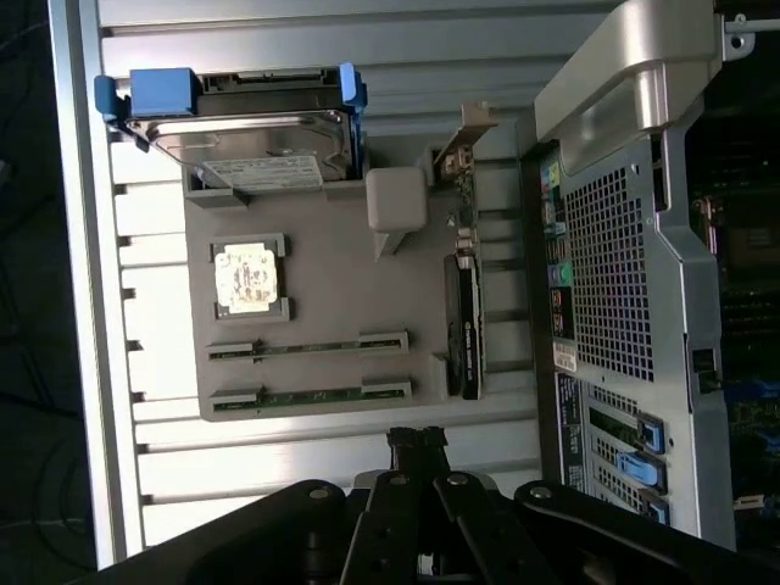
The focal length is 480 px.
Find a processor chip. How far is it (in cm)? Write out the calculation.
Pixel: (245, 273)
Edge pixels: (244, 243), (247, 313)
Span in pixels = sqrt((247 - 244)^2 + (313 - 243)^2) = 70 px
Actual span: about 5.0 cm
Distance = focal length * actual span / span in pixels = 480 * 5.0 / 70 = 34.3 cm
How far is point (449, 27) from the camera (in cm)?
37.6
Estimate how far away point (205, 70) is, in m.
0.366
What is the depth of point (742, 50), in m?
0.213
